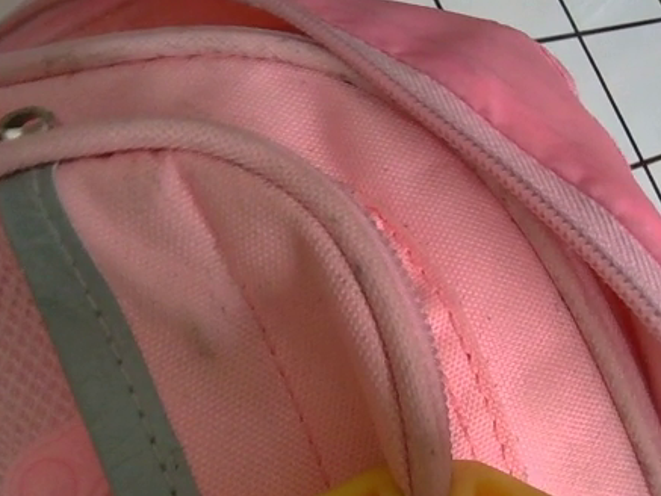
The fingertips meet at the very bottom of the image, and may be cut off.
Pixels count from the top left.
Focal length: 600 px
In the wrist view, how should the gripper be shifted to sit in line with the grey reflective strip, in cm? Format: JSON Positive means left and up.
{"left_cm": 4.5, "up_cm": 1.8}
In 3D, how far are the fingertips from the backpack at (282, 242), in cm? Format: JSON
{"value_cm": 4.5}
